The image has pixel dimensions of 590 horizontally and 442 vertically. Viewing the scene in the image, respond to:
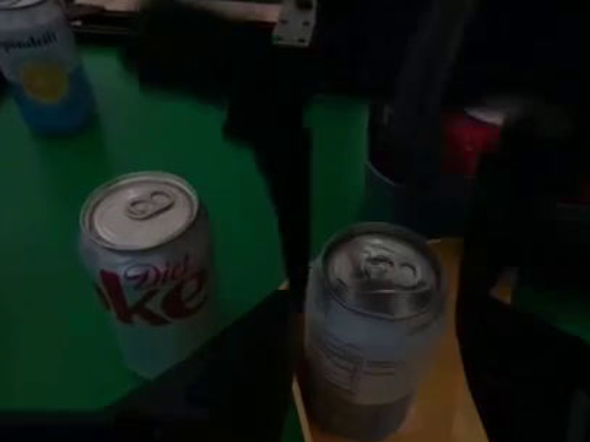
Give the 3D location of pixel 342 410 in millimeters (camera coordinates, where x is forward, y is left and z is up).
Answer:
(233, -24, -96)

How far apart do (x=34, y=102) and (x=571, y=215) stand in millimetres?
465

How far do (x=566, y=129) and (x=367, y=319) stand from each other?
0.099 metres

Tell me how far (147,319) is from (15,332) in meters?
0.144

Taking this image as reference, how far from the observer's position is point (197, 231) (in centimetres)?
22.8

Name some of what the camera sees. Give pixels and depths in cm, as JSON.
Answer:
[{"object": "Diet Coke can", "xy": [144, 277], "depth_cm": 21.8}]

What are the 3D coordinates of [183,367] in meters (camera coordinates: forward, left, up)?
(0.069, 0.016, -0.021)

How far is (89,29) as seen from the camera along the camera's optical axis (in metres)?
0.630

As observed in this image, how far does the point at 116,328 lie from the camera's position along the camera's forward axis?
9.98 inches

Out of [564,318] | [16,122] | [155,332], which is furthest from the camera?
[16,122]

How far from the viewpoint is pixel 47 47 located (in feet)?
1.396

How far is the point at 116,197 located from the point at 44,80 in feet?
0.904

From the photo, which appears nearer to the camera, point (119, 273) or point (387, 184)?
point (119, 273)

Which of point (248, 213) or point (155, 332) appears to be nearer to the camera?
point (155, 332)

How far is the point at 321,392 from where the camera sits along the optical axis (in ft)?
0.758

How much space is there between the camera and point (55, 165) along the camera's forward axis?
45.0 cm

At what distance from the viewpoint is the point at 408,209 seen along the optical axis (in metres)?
0.324

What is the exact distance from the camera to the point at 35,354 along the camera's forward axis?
12.26 inches
